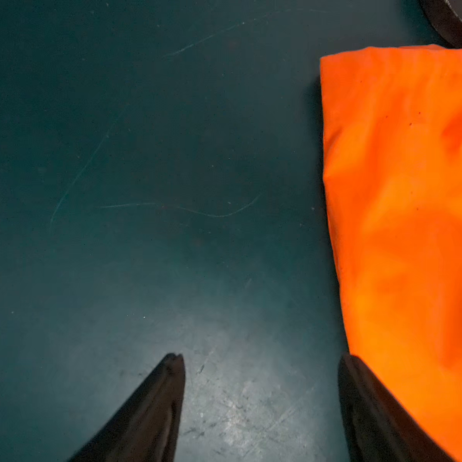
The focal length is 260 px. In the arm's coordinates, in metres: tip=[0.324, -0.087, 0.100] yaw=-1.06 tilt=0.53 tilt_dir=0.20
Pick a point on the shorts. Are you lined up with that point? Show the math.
Shorts: at (457, 200)
Going straight down, the gripper lands at: (241, 307)
Gap right in the picture ~ 0.149 m
Gap up in the picture ~ 0.070 m
Picture right, in the arm's axes = (cos(yaw), sin(yaw)) = (cos(-1.06), sin(-1.06)) = (0.489, -0.872)
Picture up, in the arm's axes = (-sin(yaw), cos(yaw)) = (0.872, 0.489)
Move = gap right * picture right + gap up * picture up = 0.149 * (0.489, -0.872) + 0.070 * (0.872, 0.489) = (0.134, -0.096) m
New position = tip + move = (0.324, -0.087) + (0.134, -0.096) = (0.458, -0.183) m
Length of the move = sqrt(0.134**2 + (-0.096)**2) = 0.165 m
Lined up (within 0.02 m)? 0.165 >= 0.02, so no
